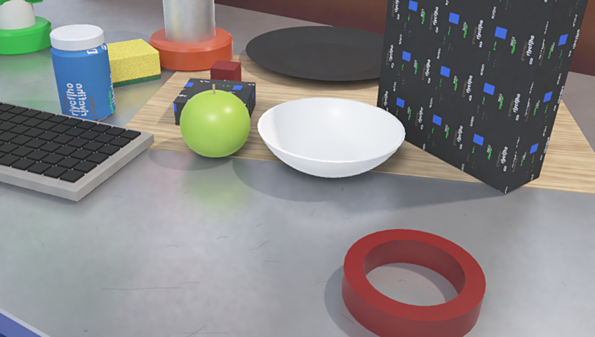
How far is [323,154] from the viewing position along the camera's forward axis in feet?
2.06

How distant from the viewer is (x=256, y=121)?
70.4 centimetres

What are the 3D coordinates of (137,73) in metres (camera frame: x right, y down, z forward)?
(-0.219, -0.130, 0.794)

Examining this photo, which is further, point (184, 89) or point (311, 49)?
point (311, 49)

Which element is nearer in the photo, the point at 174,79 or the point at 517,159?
the point at 517,159

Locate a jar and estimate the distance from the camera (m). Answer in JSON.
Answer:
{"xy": [83, 71], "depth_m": 0.653}

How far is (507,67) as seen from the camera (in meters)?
0.54

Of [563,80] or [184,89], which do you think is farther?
[184,89]

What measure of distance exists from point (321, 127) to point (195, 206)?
0.630 ft

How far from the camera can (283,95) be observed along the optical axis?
0.78m

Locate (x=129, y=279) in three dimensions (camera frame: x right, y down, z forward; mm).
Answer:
(-131, 87, 454)

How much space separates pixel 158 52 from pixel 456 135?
0.42 m

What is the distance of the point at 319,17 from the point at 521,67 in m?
0.71

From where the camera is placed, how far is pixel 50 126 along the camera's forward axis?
63.9 centimetres

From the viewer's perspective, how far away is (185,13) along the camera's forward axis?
82.1cm

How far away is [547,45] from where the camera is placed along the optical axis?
1.663 ft

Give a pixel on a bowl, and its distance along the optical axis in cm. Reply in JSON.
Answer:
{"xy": [330, 135], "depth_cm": 66.3}

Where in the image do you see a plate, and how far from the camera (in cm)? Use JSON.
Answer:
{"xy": [319, 53], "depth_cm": 92.0}

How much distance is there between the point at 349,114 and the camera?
2.190 feet

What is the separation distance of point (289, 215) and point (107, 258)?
16.3cm
